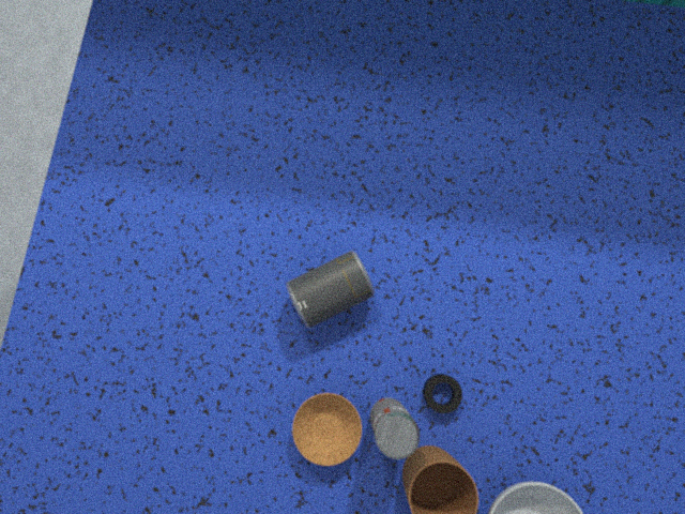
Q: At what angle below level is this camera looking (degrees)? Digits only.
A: 80
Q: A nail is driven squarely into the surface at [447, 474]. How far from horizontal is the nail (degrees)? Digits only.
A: 90
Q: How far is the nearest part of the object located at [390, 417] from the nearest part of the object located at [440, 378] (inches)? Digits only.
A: 1.3
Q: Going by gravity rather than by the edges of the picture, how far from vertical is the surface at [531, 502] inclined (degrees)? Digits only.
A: 89
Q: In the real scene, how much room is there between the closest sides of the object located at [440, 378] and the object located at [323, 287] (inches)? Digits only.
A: 5.7
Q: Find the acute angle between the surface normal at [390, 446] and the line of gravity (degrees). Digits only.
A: 1
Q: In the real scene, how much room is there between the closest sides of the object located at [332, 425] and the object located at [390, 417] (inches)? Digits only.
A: 0.5
